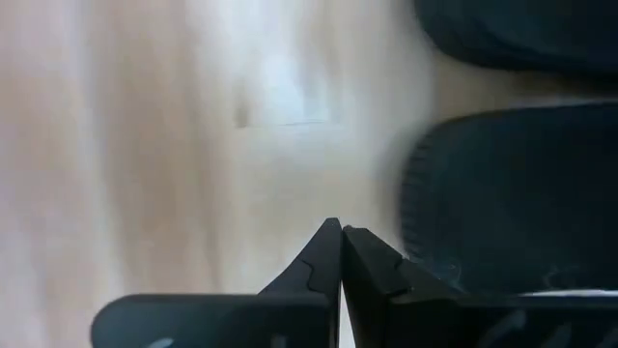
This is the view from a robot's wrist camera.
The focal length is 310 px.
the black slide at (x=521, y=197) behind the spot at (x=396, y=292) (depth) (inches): 3
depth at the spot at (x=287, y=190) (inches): 5
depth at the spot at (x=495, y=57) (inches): 5
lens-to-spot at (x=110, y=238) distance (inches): 4
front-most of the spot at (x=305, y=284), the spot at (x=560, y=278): spot at (x=305, y=284)
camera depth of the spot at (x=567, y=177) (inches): 5
